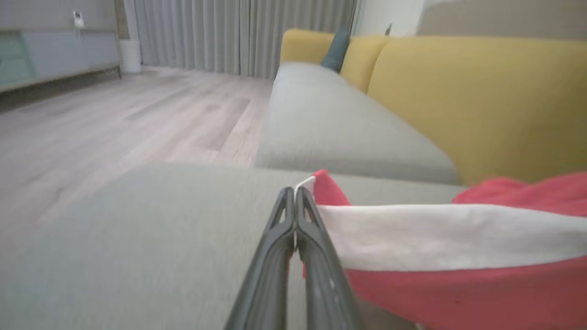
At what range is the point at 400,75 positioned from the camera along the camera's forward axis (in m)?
1.087

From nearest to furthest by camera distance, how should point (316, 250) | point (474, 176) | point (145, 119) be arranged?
point (316, 250), point (474, 176), point (145, 119)

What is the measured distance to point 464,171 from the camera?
639 millimetres

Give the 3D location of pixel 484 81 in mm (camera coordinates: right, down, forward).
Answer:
(536, -258, 596)

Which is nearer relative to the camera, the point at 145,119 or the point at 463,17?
the point at 463,17

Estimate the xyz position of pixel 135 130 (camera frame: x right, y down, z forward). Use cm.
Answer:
(-95.1, -26.3, 133.6)

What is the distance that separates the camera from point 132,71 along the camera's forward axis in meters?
2.703

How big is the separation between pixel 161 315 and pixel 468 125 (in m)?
0.819

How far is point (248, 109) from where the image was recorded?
1.956 meters

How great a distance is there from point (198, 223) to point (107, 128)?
149.8cm

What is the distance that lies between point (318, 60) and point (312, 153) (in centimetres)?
221.9

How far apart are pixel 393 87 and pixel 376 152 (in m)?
0.738

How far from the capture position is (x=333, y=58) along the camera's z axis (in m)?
2.169

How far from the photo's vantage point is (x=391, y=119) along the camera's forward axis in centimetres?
80.8

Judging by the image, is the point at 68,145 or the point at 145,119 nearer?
the point at 68,145

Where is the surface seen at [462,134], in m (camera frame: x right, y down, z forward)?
(0.515, -0.120, 0.659)

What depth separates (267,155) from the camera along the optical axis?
0.580m

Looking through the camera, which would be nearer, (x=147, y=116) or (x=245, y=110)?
(x=147, y=116)

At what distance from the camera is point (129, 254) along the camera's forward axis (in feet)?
0.730

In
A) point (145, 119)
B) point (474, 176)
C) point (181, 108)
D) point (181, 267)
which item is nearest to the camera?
point (181, 267)

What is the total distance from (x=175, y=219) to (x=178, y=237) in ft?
0.105

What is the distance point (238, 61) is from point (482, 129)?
11.177 ft

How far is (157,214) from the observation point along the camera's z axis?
0.276 meters
